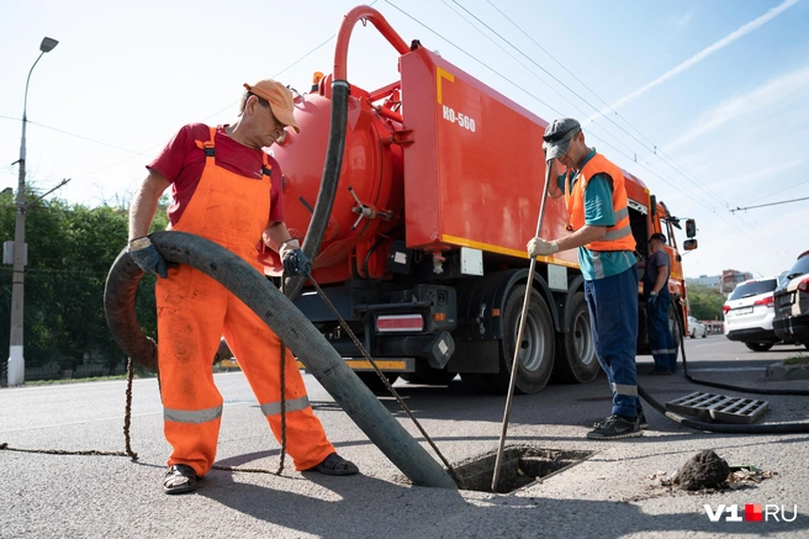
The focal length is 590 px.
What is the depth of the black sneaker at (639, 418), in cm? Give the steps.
Edges: (593, 424), (648, 426)
True size parallel to the image plane ≈ 33.6 cm
Size in the image = √((648 - 593)² + (426 - 424)²) = 55 px
Distance = focal length × true size / size in the image = 590 × 33.6 / 55 = 360.4 cm
